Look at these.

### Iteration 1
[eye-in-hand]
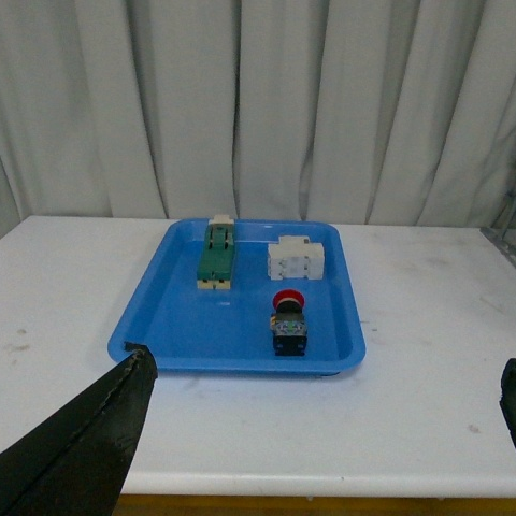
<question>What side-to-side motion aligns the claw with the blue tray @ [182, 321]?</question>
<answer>left 12.6cm</answer>

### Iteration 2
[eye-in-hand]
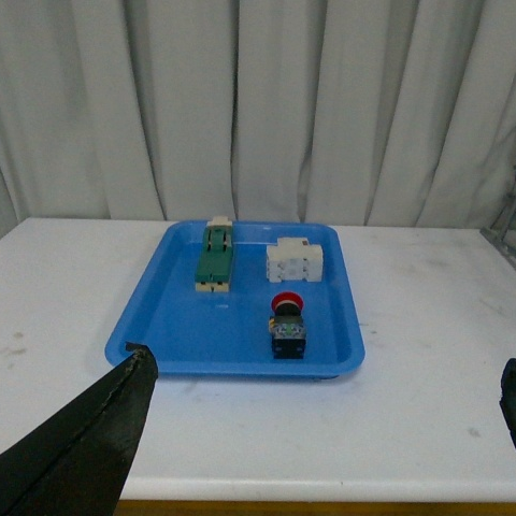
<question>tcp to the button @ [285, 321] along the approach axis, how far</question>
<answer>29.4cm</answer>
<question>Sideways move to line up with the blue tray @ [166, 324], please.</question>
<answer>left 14.4cm</answer>
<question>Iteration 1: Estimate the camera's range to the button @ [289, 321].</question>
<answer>46.0cm</answer>
